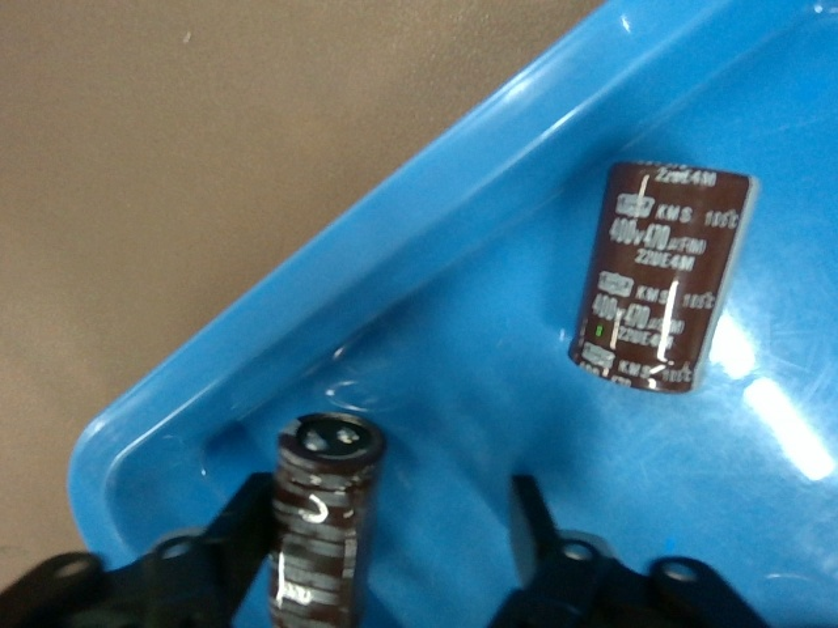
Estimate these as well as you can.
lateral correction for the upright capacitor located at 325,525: left
